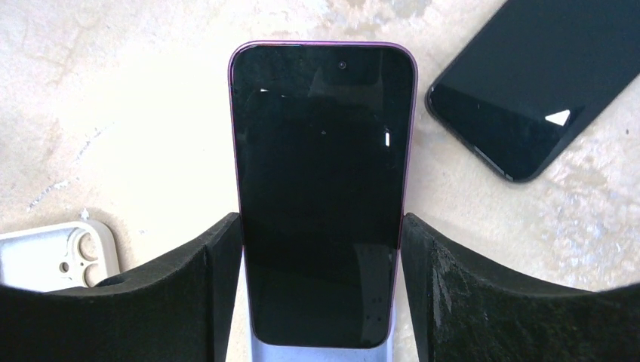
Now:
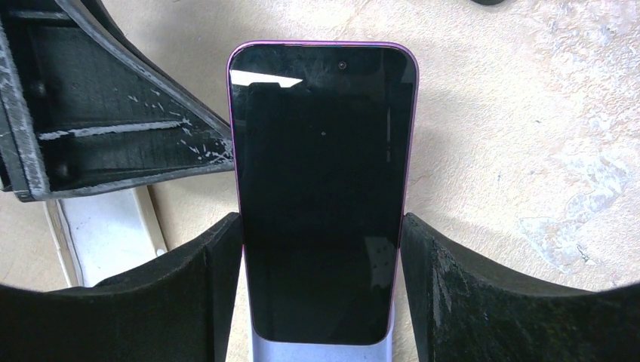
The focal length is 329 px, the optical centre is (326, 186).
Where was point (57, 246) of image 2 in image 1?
out of view
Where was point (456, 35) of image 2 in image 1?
[477, 203]
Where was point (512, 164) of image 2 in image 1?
hidden
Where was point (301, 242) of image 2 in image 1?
moved
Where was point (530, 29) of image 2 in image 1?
[541, 211]
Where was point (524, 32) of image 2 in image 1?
[536, 213]
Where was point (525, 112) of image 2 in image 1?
hidden
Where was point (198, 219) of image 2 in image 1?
hidden
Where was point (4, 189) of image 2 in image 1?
out of view
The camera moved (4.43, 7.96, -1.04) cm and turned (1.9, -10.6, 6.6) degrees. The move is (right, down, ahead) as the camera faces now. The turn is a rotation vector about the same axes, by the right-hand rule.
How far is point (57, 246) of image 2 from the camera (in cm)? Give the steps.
Same point in image 1: out of view, so can't triangulate
Depth by eye ≈ 22.3 cm
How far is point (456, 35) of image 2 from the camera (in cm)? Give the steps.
Same point in image 1: (477, 203)
Lens distortion: small
Without the rotation = (477, 203) rotated by (-1.9, 10.6, -6.6) degrees = (561, 193)
Parallax in y = 193 − 35 = 158 px
Pixels from centre = 193 − 186 = 7 px
Depth = (focal length × move down − pixels from centre × move ahead) / parallax = (329 × 7.96 − 7 × (-1.04)) / 158 = (2618.84 − (-7.28)) / 158 = 2626.12 / 158 = 16.6 cm
